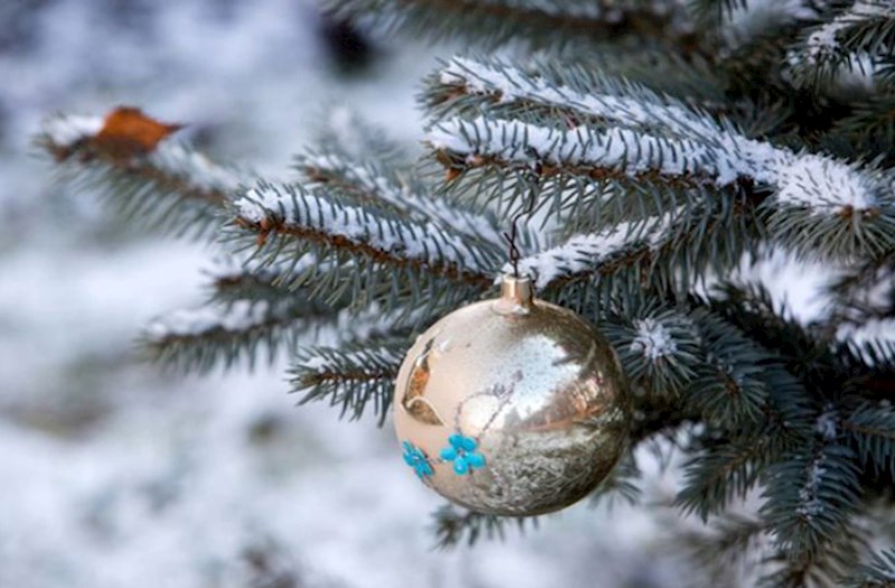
[request] Guess how far the spruce branch located at (555,96) is from the lens.
[reply] 19.8 inches
[request] hey which is further back, point (581,12) or point (818,229)
[reply] point (581,12)
[request] What's the distance between the evergreen tree branch located at (364,250) and the spruce branch located at (555,96)?
[reply] 2.9 inches
[request] How far into the scene is the evergreen tree branch located at (364,250), counting from the camera?
[reply] 20.2 inches
[request] what depth is the christmas ornament located at (512,406) at
[reply] 19.3 inches
